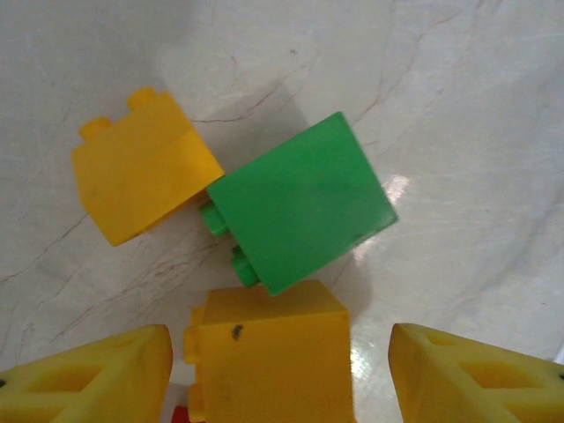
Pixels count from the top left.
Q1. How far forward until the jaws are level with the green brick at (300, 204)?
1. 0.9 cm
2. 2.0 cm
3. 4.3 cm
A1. 1.

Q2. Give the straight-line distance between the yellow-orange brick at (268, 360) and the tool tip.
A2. 0.7 cm

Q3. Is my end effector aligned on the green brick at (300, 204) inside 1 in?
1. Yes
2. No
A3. 2.

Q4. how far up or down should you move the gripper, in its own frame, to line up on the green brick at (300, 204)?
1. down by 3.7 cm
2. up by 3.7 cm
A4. 2.

